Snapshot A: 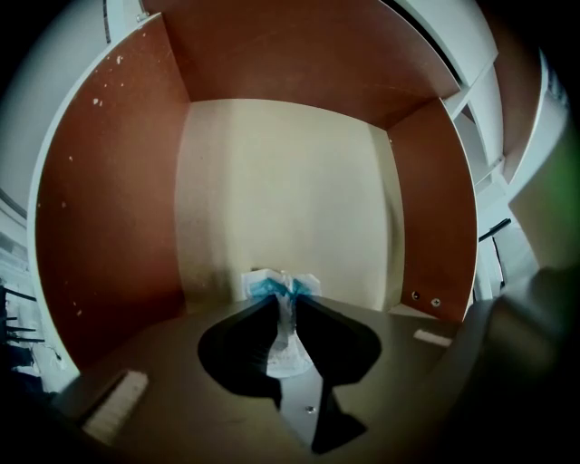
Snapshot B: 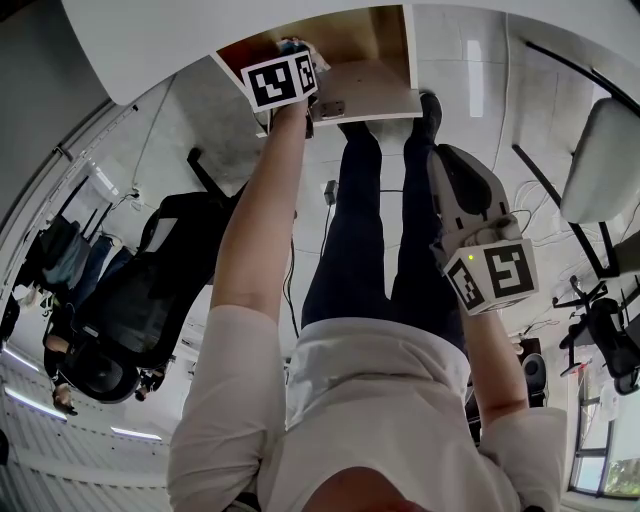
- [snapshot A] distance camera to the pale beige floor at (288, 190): 0.116 m
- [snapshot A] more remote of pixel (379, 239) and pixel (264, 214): pixel (379, 239)
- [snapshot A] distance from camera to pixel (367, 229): 0.138 m
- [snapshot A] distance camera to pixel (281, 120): 0.116 m
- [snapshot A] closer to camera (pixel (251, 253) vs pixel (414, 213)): pixel (251, 253)
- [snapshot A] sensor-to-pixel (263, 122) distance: 0.111 m
